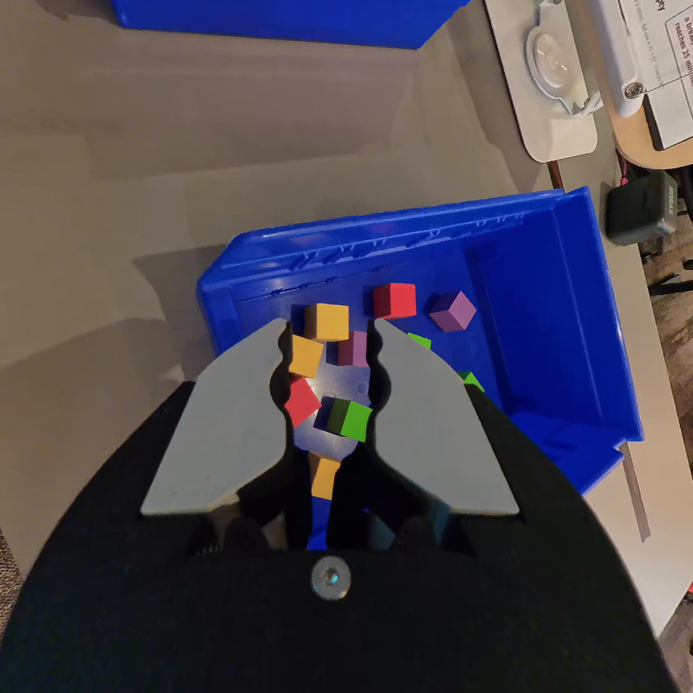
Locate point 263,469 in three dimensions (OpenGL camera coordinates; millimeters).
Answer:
(-17, -25, -69)

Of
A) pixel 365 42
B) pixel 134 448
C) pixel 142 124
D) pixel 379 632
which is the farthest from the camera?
pixel 365 42

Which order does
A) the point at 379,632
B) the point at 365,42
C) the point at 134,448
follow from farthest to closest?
1. the point at 365,42
2. the point at 134,448
3. the point at 379,632

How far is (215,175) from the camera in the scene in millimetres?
234

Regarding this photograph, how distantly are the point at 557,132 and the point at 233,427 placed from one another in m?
0.540

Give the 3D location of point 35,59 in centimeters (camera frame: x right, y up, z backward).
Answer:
(-18.1, 16.7, -18.7)

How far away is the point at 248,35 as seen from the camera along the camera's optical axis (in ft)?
0.814

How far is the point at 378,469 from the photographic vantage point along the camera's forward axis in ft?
0.235

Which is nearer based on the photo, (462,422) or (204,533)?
(204,533)

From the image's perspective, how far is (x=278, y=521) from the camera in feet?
0.715

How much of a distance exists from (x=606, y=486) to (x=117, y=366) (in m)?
0.559

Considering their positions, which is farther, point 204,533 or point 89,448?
point 89,448

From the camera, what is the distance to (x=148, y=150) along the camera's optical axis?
214mm

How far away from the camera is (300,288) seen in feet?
0.838

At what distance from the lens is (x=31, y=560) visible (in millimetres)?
174

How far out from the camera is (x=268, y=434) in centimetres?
7.8

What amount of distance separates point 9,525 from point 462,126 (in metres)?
0.480

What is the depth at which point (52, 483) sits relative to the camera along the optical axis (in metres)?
0.181

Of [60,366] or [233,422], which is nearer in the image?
[233,422]

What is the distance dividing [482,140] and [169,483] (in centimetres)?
43.5

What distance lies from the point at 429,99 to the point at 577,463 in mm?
356

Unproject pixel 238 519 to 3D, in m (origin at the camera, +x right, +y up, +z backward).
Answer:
(-0.020, -0.031, -0.060)

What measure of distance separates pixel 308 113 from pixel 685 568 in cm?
80.0
